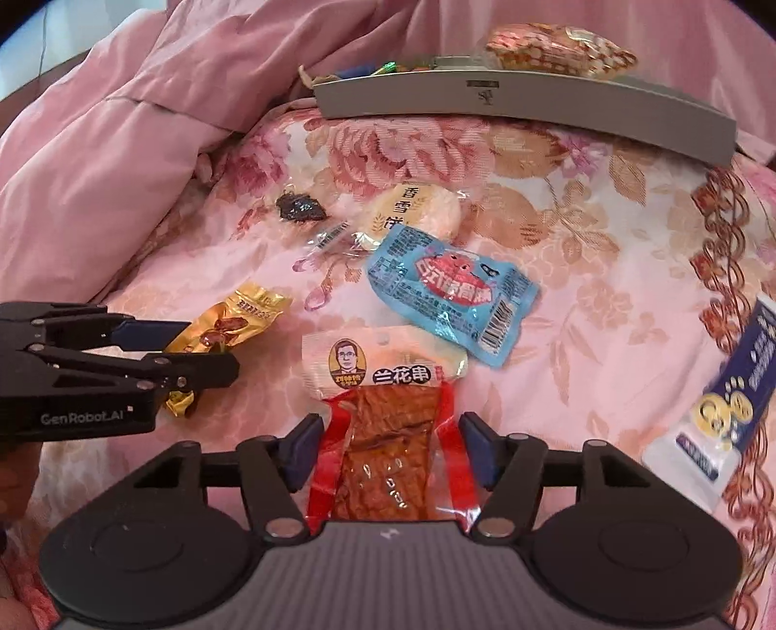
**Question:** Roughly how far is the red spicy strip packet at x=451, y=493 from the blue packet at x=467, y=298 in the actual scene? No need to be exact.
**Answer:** approx. 0.10 metres

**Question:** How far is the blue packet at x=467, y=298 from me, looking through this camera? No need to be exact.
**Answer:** approx. 0.18 metres

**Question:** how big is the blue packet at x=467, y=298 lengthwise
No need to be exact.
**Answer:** approx. 0.09 metres

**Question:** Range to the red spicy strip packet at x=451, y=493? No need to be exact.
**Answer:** approx. 0.12 metres

